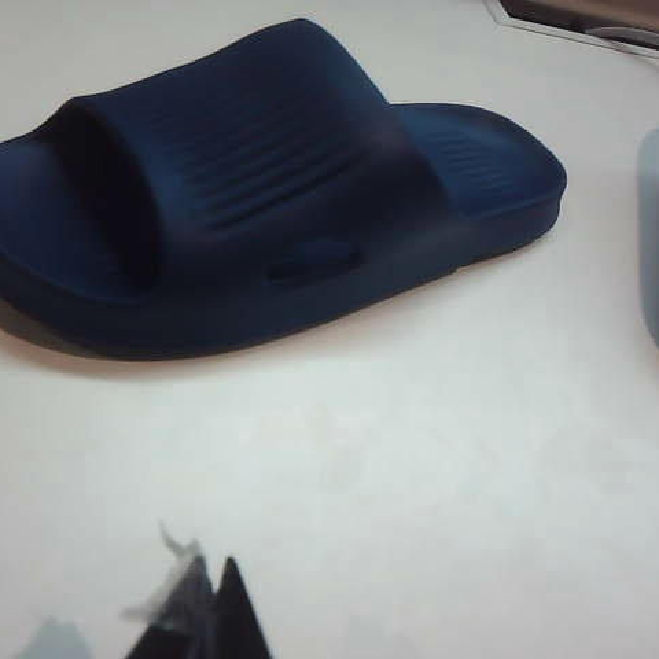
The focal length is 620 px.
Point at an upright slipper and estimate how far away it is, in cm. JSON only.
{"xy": [249, 192], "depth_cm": 20.2}
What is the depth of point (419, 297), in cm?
26.7
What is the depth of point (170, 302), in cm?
20.0
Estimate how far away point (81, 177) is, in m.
0.227
